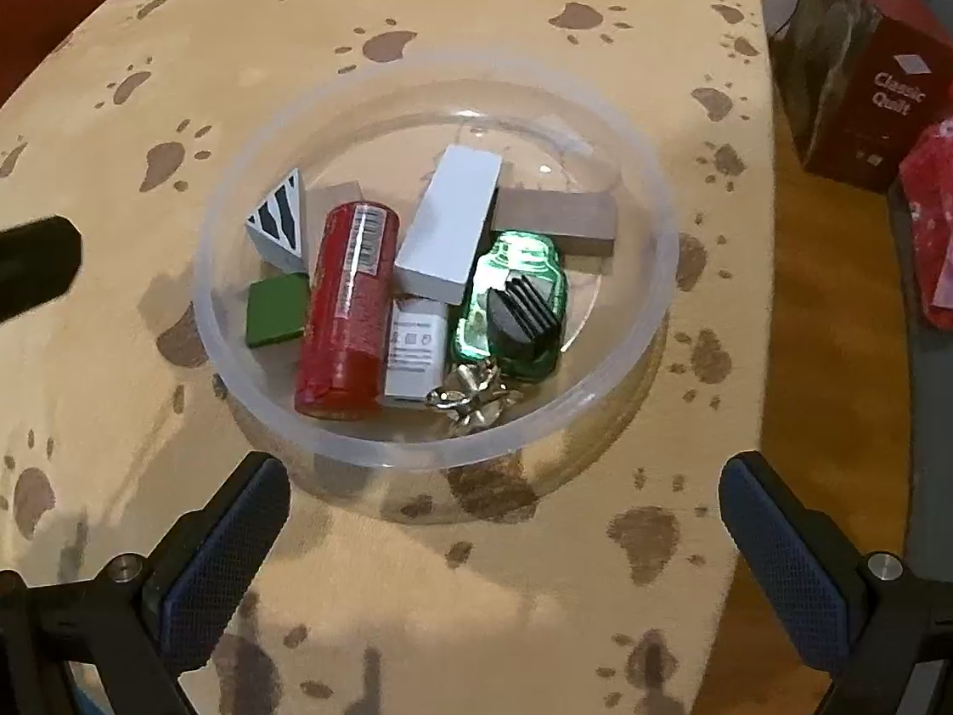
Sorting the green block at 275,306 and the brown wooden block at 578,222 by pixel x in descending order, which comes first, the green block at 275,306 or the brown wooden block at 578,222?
The brown wooden block.
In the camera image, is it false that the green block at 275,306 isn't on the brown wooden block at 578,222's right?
No.
